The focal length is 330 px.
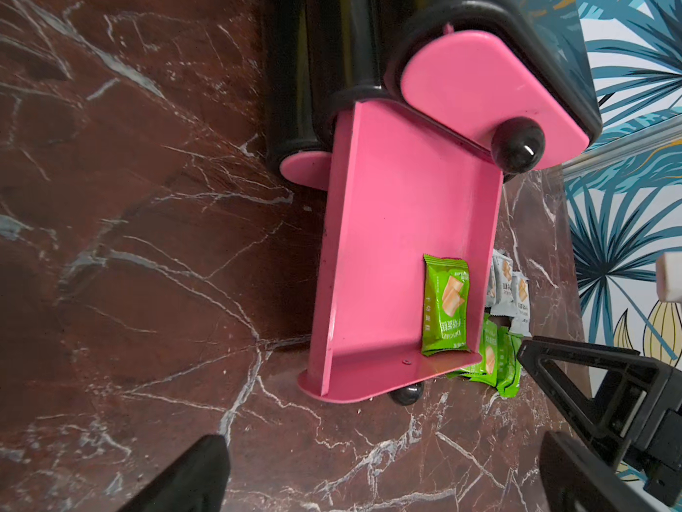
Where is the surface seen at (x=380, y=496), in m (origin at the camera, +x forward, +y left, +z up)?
(0.263, -0.033, -0.183)

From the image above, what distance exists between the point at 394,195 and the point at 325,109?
0.082 metres

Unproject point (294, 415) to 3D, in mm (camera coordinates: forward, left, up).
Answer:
(235, 31, -104)

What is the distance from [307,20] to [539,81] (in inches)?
5.40

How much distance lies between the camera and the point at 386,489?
0.879 ft

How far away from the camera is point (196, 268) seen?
21.7 centimetres

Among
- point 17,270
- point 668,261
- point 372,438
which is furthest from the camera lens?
point 372,438

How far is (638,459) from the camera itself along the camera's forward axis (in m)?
0.172

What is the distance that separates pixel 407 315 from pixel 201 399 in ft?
0.507

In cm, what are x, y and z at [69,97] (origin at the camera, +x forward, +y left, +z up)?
(19.7, 14.3, 7.9)

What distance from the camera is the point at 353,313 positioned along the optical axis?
235 millimetres

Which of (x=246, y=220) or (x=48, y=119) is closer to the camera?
(x=48, y=119)

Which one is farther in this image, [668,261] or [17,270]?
[668,261]

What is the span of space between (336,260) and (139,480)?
0.144 metres

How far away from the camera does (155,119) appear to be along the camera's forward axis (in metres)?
0.220

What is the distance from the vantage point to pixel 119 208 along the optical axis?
0.200 meters

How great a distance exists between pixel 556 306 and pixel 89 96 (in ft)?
2.235

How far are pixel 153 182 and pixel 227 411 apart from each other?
13.6 cm

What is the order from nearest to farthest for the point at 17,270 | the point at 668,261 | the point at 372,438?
the point at 17,270 < the point at 668,261 < the point at 372,438

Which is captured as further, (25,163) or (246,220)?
(246,220)

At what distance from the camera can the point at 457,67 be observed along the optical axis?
5.78 inches

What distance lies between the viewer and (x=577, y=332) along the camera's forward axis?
619 millimetres

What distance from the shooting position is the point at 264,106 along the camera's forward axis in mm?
270
